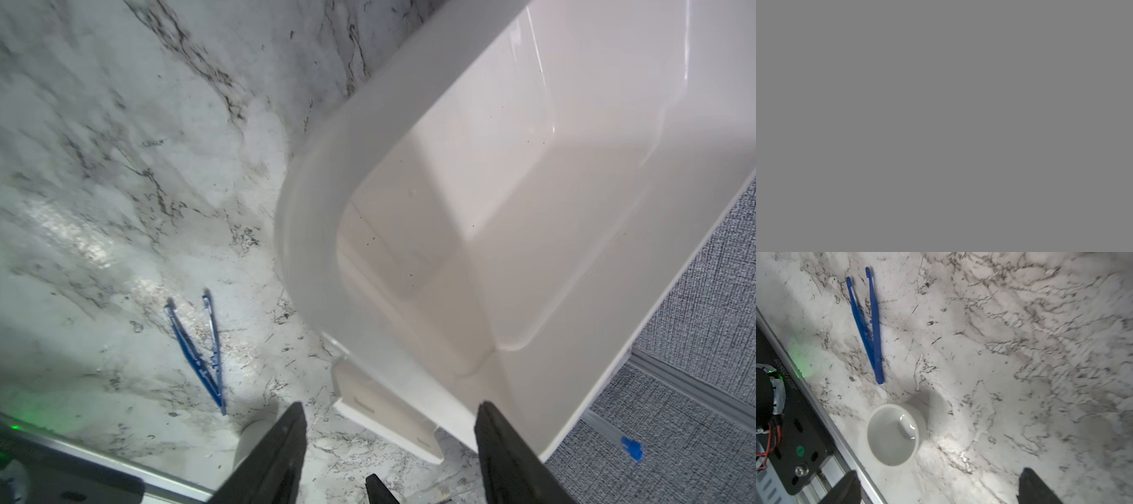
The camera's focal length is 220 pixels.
the small round whitish dish seen at x=893, y=434 side-to-side offset:
3 cm left.
TCP to the small round whitish dish seen at x=893, y=434 along tool axis:
8 cm.
